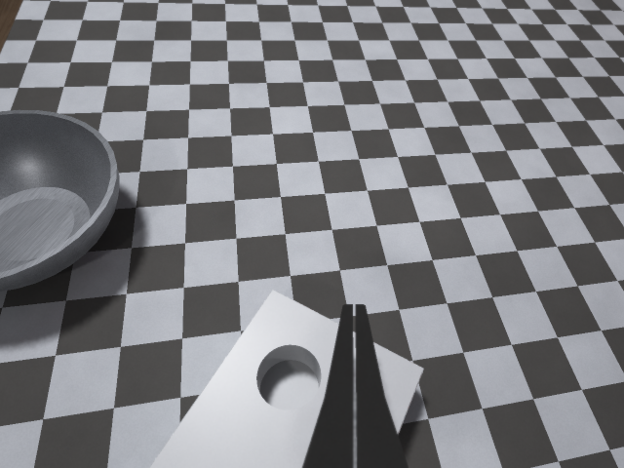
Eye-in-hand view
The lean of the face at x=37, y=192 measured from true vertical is 86°.
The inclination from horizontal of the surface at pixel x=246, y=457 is 0°.
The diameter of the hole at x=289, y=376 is 2.9 centimeters.
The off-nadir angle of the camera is 34°.
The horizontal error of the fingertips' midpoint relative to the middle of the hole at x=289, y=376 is 3.3 centimeters.
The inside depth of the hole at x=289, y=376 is 2.4 centimeters.
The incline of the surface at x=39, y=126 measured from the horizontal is 76°.
